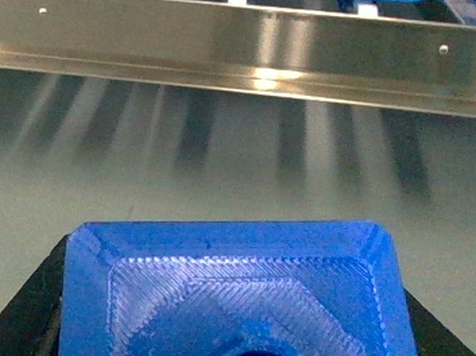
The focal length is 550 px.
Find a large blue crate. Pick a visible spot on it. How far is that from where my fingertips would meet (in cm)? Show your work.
Where the fingertips would meet: at (219, 244), depth ≈ 10.0 cm
Large blue crate: at (201, 325), depth ≈ 6.3 cm
Forward = object depth − fingertip depth = 6.3 − 10.0 = -3.7 cm
Right of the fingertips ≈ -0.5 cm
Down from the fingertips ≈ 0.1 cm
Total distance = √(forward² + right² + down²) = √((-3.7)² + (-0.5)² + 0.1²) = 3.7 cm
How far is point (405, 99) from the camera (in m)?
0.599
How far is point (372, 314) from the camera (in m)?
0.066
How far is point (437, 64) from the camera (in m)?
0.571
